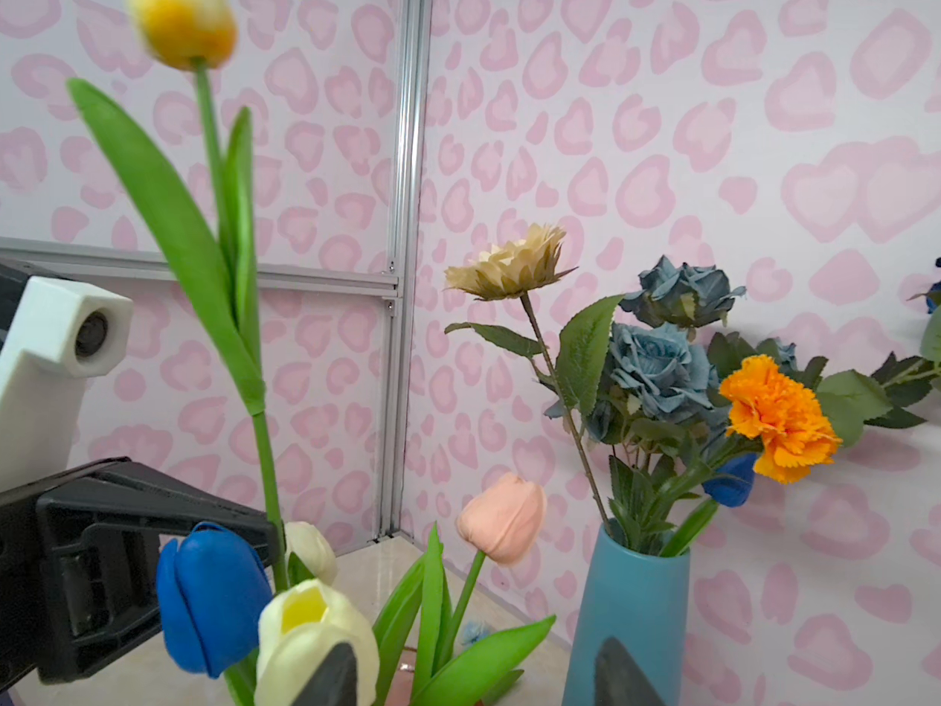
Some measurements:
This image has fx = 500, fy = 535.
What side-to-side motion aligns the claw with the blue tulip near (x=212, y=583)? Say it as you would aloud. eight centimetres left
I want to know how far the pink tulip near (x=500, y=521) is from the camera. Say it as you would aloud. twenty-four centimetres
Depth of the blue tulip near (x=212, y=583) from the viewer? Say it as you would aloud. sixteen centimetres
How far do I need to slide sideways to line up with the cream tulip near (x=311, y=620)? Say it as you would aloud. four centimetres left
